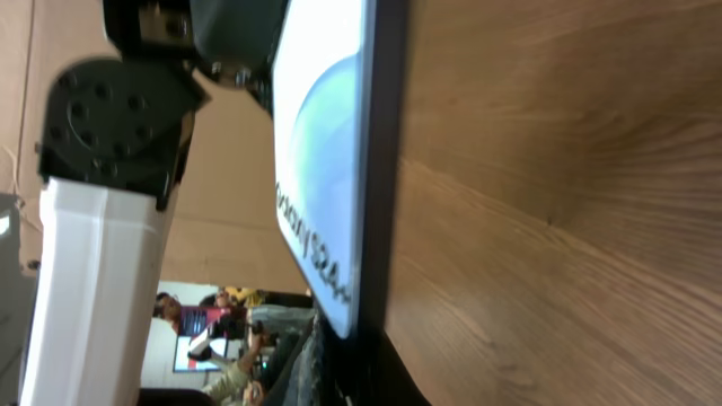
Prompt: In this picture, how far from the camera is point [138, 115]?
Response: 179 mm

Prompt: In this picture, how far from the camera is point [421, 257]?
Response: 630 mm

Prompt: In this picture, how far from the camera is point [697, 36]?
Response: 291 mm

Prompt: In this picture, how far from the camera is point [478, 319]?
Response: 475 mm

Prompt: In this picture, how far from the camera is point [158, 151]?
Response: 190 mm

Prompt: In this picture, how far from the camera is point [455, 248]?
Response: 544 mm

